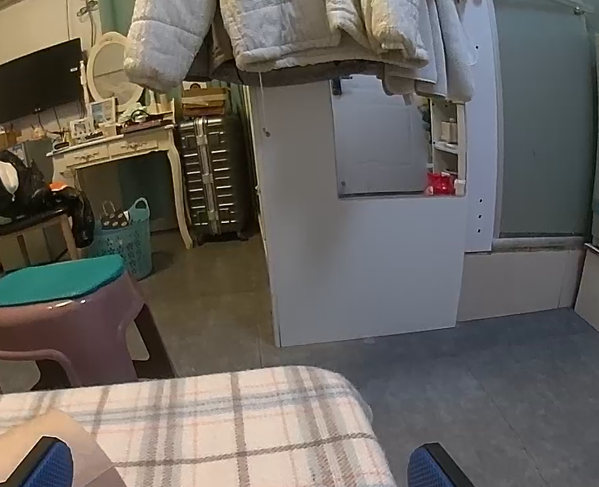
Q: Which is the more distant of pixel (400, 455) and pixel (539, 259)?
A: pixel (539, 259)
Q: How far does the camera sit from pixel (169, 237) (feet)? Number only.
A: 7.8
Q: what depth is pixel (204, 380) at
In feet, please. Number only.
A: 0.9
Q: Is pixel (223, 225) more remote from the camera than pixel (533, 366)? Return a boolean.
A: True
Q: depth of pixel (158, 194)
In feet, please. Number only.
A: 7.6
